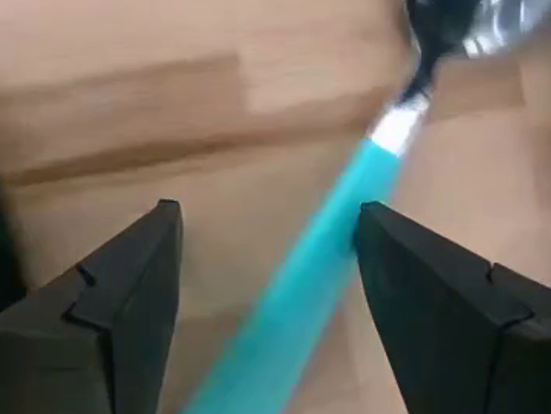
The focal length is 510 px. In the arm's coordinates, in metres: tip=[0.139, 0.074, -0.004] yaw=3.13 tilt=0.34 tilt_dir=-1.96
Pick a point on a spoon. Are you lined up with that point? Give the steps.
Spoon: at (361, 176)
Where the gripper would land: (271, 217)
Error right in the image: about 0.020 m
Error up in the image: about 0.010 m
Image right, in the arm's axes = (cos(yaw), sin(yaw)) = (cos(3.13), sin(3.13)) = (-1.000, 0.012)
Image up, in the arm's axes = (-sin(yaw), cos(yaw)) = (-0.012, -1.000)
Move = error right * image right + error up * image up = 0.020 * (-1.000, 0.012) + 0.010 * (-0.012, -1.000) = (-0.020, -0.010) m
Target = tip + move = (0.139, 0.074) + (-0.020, -0.010) = (0.119, 0.064) m
Distance to move = sqrt((-0.020)^2 + (-0.010)^2) = 0.022 m
Lined up (within 0.02 m)? 0.022 >= 0.02, so no
